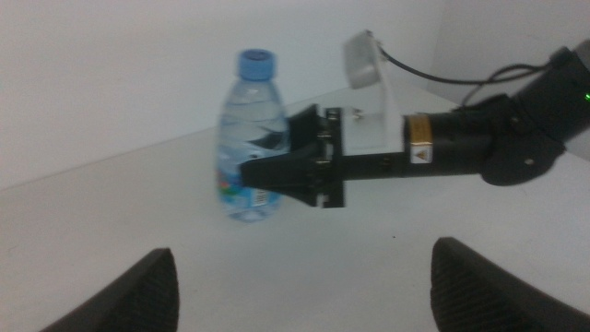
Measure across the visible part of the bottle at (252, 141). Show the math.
Real size ≈ 14.9 cm
Endpoints: (242, 219), (266, 50)
Size in pixels = √((266 − 242)² + (219 − 50)²) = 171 px
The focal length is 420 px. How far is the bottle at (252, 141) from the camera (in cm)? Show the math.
Distance from the camera = focal length × real size ÷ size in pixels = 420 × 14.9 ÷ 171 = 36.6 cm
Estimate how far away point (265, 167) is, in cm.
33.1
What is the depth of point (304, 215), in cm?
51.4
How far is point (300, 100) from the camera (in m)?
0.76
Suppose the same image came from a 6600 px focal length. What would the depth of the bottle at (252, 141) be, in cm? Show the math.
Distance from the camera = focal length × real size ÷ size in pixels = 6600 × 14.9 ÷ 171 = 575.1 cm
